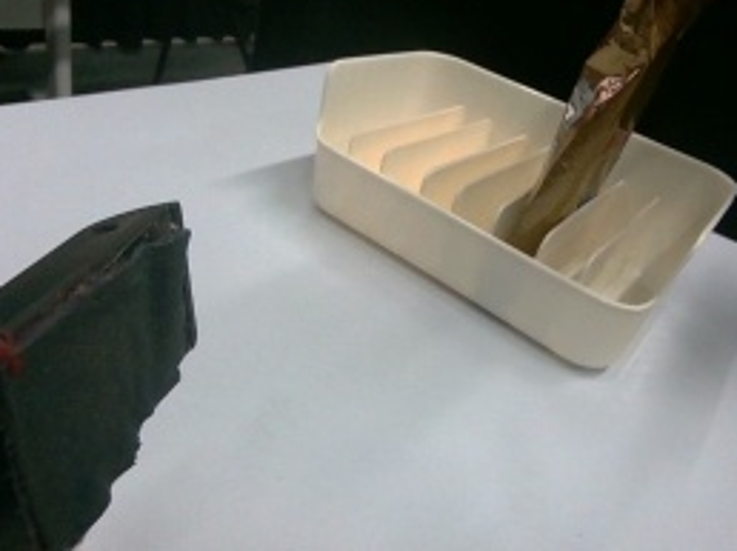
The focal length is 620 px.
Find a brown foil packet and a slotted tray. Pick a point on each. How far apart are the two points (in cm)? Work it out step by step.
Brown foil packet: pixel (601, 109), depth ≈ 30.7 cm
Slotted tray: pixel (444, 232), depth ≈ 33.8 cm
Gap in the image plane ≈ 9.9 cm
Depth gap = 33.8 - 30.7 = 3.1 cm
Straight-line distance = √(gap in the image plane² + depth gap²) = √(9.9² + 3.1²) = 10.4 cm
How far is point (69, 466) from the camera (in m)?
0.06
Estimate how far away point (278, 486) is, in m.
0.23
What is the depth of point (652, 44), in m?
0.30
